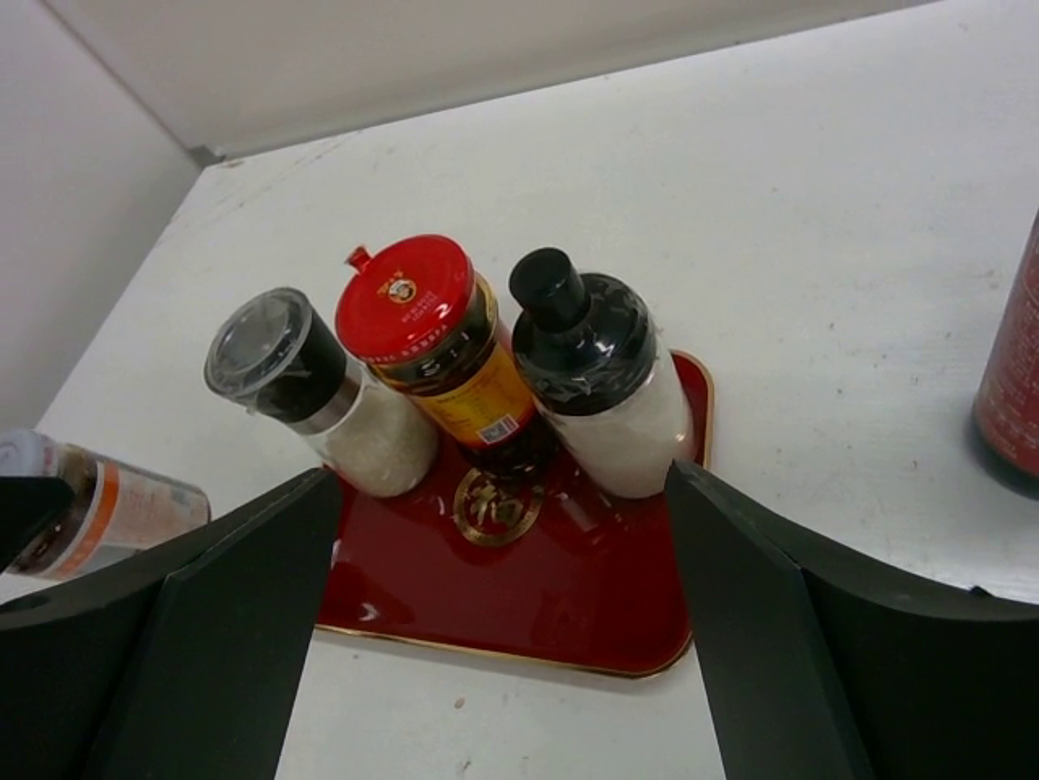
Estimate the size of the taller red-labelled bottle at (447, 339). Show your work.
Physical span: about 14.2 cm
Edge pixels: (355, 252), (556, 441)
Apparent span = sqrt((556 - 355)^2 + (441 - 252)^2) = 276 px
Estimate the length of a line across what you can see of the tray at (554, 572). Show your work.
Physical span: about 8.9 cm
Edge pixels: (500, 656), (526, 487)
Apparent span = sqrt((526 - 500)^2 + (656 - 487)^2) = 171 px
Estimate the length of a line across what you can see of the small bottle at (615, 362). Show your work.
Physical span: about 5.5 cm
Edge pixels: (538, 401), (660, 340)
Apparent span = sqrt((660 - 538)^2 + (401 - 340)^2) = 136 px
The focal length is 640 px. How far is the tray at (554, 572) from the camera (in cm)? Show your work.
Depth = focal length * physical span / apparent span = 640 * 8.9 / 171 = 33.3 cm
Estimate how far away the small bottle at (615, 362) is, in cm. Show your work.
Depth = focal length * physical span / apparent span = 640 * 5.5 / 136 = 25.9 cm
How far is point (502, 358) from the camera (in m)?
0.295
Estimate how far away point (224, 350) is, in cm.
30.7
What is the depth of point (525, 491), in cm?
35.6
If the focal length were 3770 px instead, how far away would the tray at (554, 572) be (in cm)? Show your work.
Depth = focal length * physical span / apparent span = 3770 * 8.9 / 171 = 196.2 cm
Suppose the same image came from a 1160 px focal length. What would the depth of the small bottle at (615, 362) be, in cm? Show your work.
Depth = focal length * physical span / apparent span = 1160 * 5.5 / 136 = 46.9 cm
